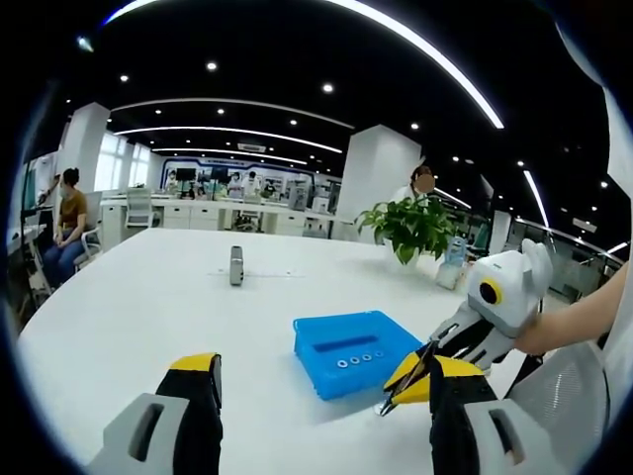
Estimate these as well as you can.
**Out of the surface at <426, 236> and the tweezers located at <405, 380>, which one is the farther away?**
That's the surface at <426, 236>.

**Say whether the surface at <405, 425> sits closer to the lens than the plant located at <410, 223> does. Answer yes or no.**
Yes.

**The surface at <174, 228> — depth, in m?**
The camera is 2.002 m from the surface at <174, 228>.

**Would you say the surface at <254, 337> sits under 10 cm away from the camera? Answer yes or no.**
No.

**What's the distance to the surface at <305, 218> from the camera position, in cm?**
275.6 cm or so.

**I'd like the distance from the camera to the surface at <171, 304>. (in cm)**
The depth is 31.4 cm.

